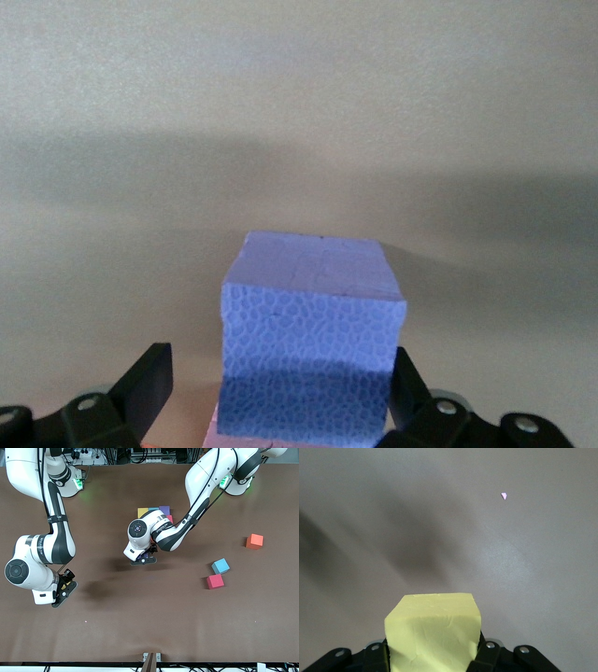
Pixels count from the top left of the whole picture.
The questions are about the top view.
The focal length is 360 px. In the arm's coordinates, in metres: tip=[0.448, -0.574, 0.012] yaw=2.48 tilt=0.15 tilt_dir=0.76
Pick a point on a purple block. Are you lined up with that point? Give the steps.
Purple block: pixel (312, 340)
Where the gripper would land: (279, 364)
Gap right in the picture ~ 0.016 m
Gap up in the picture ~ 0.034 m
Picture right, in the arm's axes = (cos(yaw), sin(yaw)) = (cos(2.48), sin(2.48)) = (-0.789, 0.614)
Picture up, in the arm's axes = (-sin(yaw), cos(yaw)) = (-0.614, -0.789)
Move = gap right * picture right + gap up * picture up = 0.016 * (-0.789, 0.614) + 0.034 * (-0.614, -0.789) = (-0.034, -0.017) m
Goal = tip + move = (0.448, -0.574) + (-0.034, -0.017) = (0.414, -0.591) m
Length of the move = sqrt((-0.034)**2 + (-0.017)**2) = 0.038 m
Lined up (within 0.02 m)? 0.038 >= 0.02, so no
